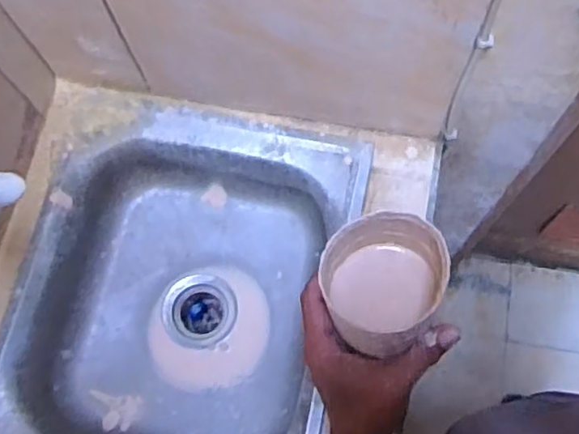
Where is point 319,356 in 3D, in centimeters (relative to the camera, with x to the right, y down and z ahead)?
(2.3, 10.6, 47.6)

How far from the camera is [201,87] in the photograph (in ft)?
2.788

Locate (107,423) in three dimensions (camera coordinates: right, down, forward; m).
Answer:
(-0.246, 0.280, 0.865)

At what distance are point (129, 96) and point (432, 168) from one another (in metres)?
0.423

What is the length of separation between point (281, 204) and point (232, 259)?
111 millimetres

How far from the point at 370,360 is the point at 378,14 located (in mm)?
353

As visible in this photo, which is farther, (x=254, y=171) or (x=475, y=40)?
(x=254, y=171)

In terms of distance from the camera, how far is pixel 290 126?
86.4cm

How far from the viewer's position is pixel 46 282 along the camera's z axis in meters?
0.817

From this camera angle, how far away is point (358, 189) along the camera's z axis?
0.819 metres

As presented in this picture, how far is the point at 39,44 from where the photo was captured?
2.696 feet

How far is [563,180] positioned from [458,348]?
0.494 meters

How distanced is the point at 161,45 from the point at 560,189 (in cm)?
88.7

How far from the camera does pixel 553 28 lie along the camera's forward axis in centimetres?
60.8

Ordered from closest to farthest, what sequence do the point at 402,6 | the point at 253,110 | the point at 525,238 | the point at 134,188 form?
the point at 402,6, the point at 253,110, the point at 134,188, the point at 525,238

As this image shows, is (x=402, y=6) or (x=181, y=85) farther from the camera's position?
(x=181, y=85)

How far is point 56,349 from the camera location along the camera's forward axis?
82.8cm

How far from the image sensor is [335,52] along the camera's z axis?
2.389ft

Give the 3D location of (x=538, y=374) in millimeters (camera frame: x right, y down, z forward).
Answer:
(602, 382, 1485)

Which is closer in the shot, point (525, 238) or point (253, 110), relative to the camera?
point (253, 110)

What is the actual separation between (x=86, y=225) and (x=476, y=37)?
0.568 meters

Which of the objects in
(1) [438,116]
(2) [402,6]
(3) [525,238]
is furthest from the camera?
(3) [525,238]

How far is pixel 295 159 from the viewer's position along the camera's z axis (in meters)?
0.844
